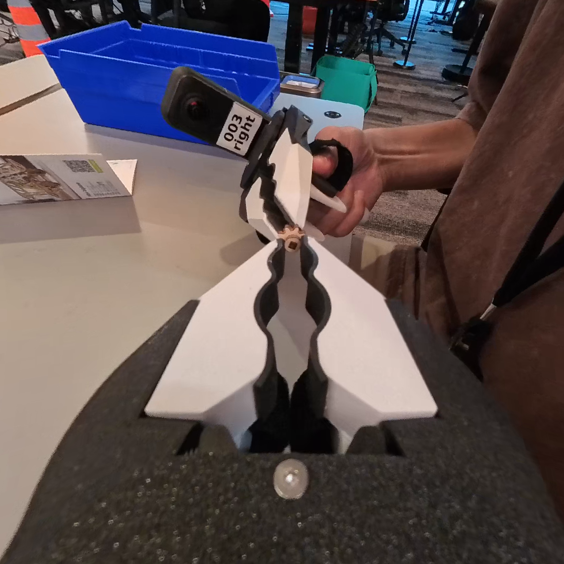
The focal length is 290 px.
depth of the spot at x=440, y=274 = 28.0 centimetres
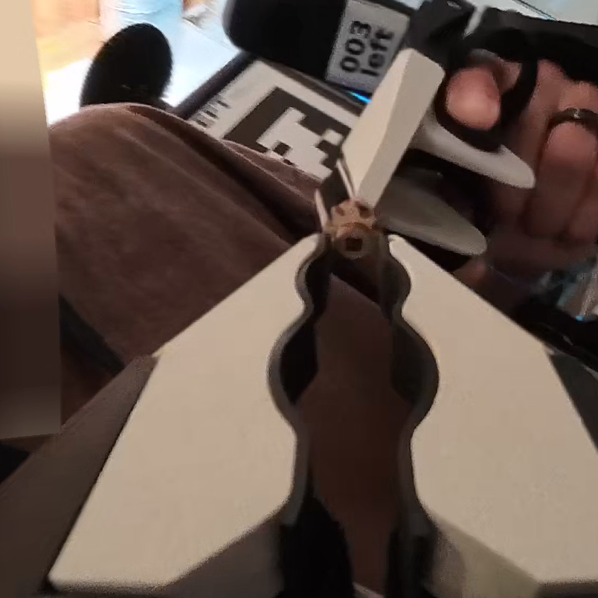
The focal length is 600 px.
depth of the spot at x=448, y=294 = 10.8 centimetres
